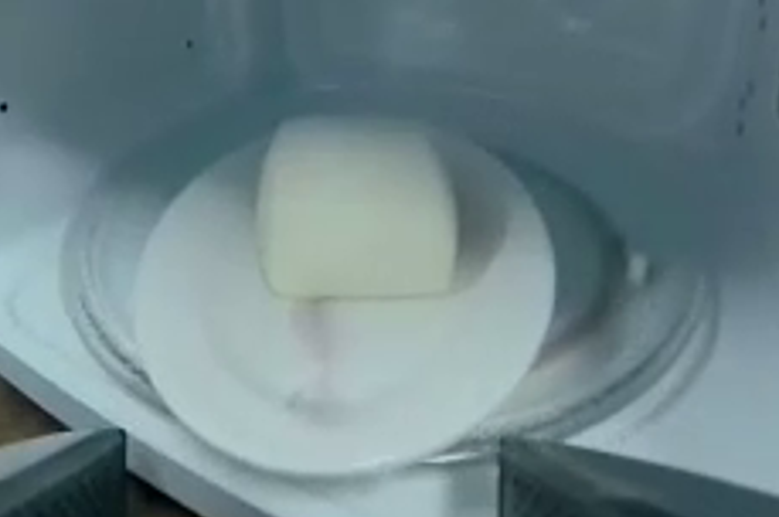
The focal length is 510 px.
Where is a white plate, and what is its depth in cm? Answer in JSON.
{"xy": [341, 311], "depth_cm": 14.7}
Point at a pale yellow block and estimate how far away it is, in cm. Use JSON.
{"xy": [362, 212], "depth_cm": 14.5}
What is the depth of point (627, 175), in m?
0.224
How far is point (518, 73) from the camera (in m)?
0.298
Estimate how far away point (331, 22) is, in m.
0.348
